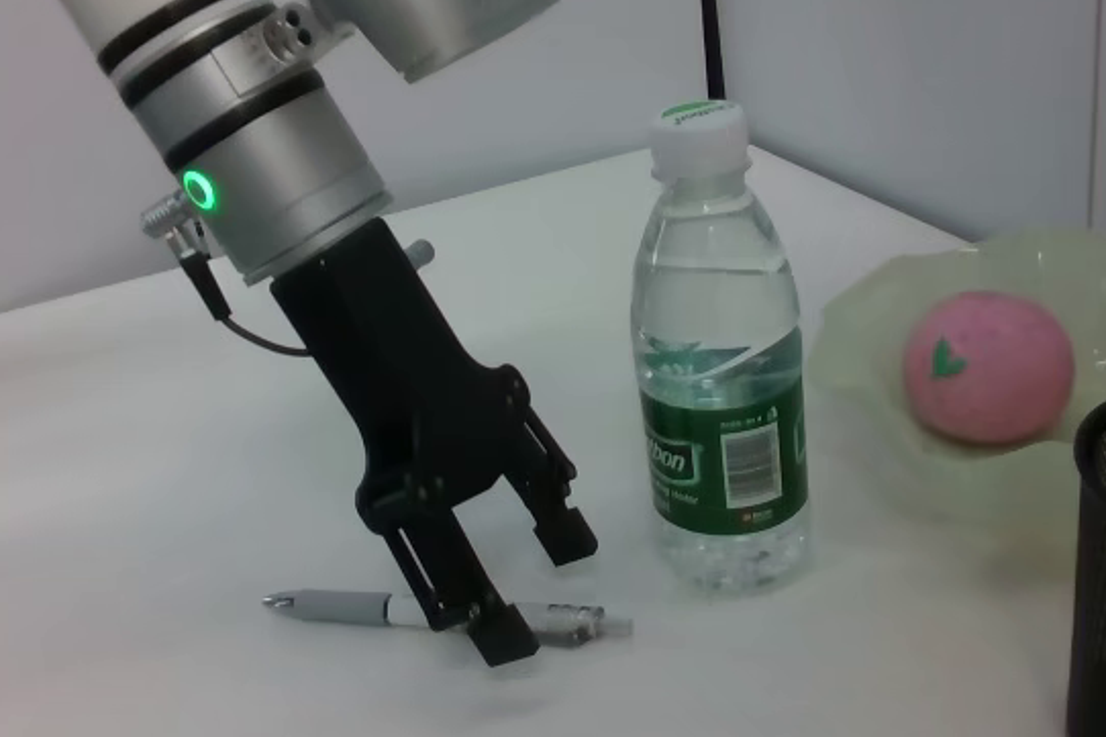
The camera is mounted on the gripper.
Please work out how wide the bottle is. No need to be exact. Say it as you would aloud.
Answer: six centimetres
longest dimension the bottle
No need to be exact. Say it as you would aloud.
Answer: eighteen centimetres
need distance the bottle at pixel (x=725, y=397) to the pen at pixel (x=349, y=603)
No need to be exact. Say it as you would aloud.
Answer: seventeen centimetres
